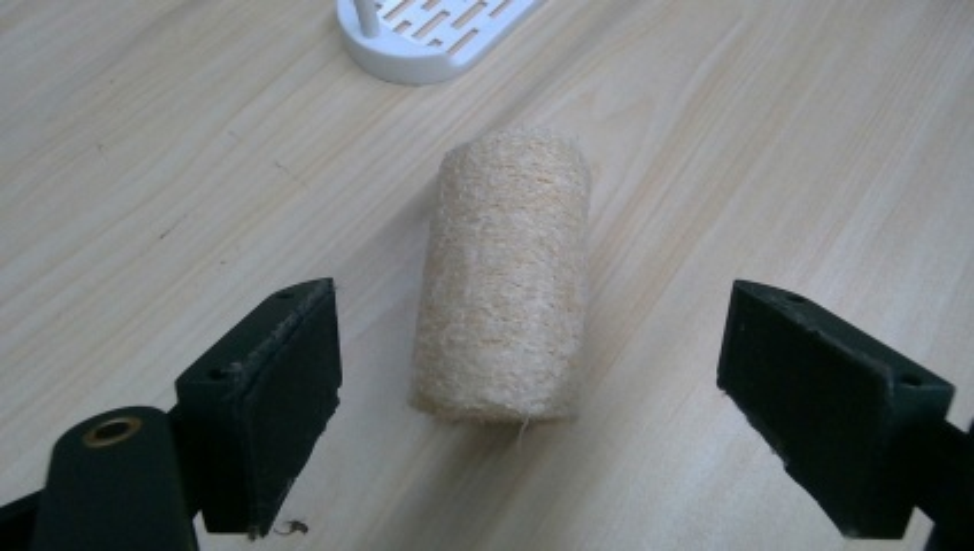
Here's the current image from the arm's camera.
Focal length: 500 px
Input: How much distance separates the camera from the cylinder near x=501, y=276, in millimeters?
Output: About 127 mm.
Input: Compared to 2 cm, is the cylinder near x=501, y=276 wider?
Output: Yes
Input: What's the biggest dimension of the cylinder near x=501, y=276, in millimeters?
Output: Estimated 79 mm.
